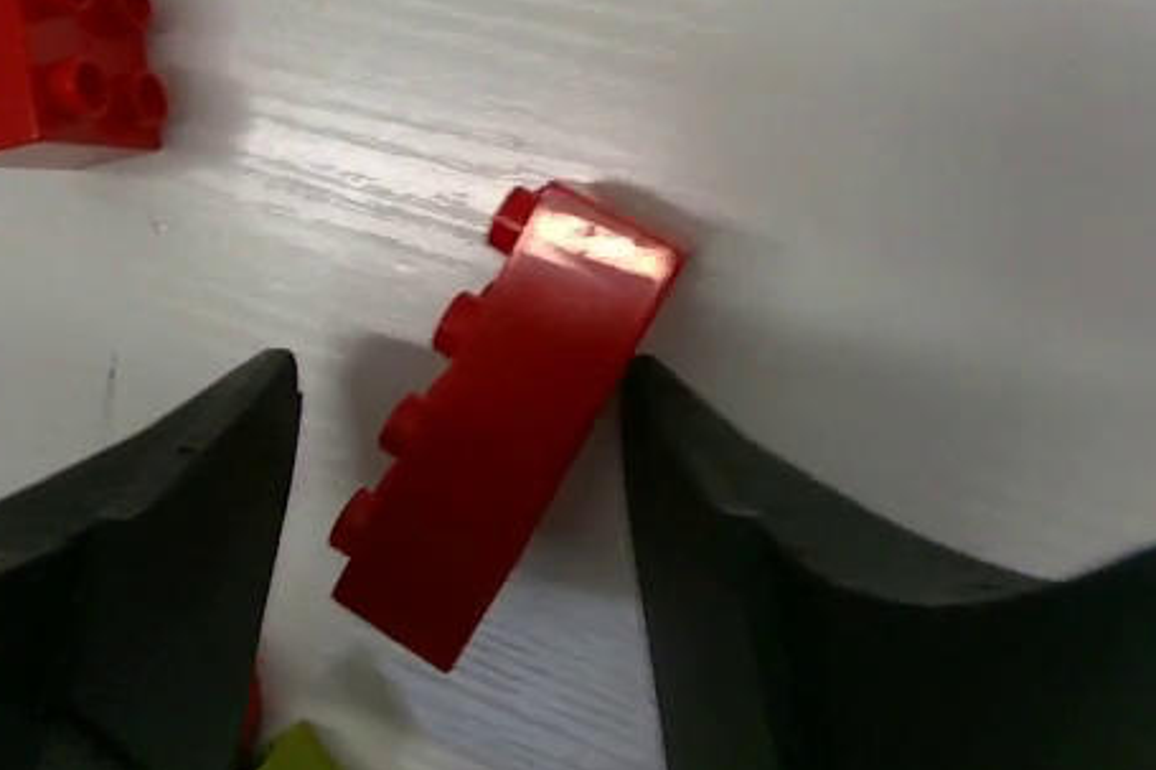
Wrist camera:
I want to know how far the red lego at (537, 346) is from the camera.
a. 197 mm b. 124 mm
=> b. 124 mm
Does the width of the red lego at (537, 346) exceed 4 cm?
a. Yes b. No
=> b. No
